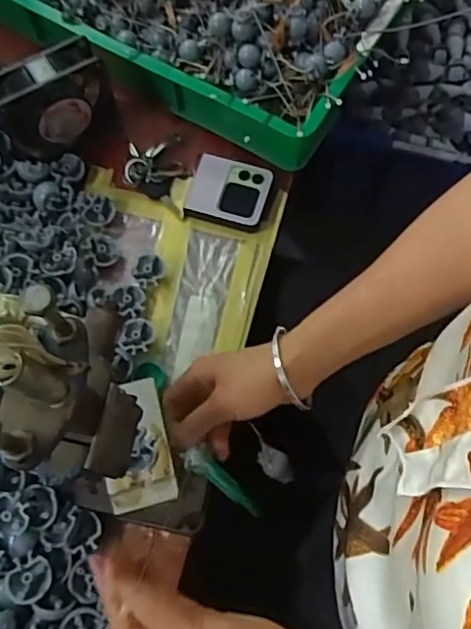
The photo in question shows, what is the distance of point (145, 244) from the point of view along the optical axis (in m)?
0.667

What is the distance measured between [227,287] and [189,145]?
195mm

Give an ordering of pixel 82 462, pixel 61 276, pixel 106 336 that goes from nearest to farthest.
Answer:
pixel 82 462, pixel 106 336, pixel 61 276

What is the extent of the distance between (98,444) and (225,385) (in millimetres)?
108

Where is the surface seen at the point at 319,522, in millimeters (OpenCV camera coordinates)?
(92, 225, 642)

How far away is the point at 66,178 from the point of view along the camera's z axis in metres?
0.686

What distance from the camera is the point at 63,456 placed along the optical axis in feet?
1.147

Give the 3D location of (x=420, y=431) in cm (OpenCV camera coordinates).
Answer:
(8.8, 5.5, 27.8)

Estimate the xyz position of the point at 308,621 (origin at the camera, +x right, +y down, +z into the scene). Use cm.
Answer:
(7.8, 32.5, 63.1)

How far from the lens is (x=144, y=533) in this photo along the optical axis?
0.563m

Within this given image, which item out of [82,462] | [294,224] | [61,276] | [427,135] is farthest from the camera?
[294,224]

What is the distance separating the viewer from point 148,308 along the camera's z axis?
0.635 m

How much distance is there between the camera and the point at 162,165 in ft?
2.293

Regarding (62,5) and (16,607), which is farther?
(62,5)

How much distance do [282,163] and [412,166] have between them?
1.378 feet

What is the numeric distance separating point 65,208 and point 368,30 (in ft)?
1.347

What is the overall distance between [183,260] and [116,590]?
366 millimetres

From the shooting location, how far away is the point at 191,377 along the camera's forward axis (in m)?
0.457

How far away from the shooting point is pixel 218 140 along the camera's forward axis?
703mm

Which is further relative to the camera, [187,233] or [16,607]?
[187,233]

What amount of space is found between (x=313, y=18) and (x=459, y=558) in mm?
633

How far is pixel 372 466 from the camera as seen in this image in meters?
0.405

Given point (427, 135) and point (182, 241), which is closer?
point (182, 241)
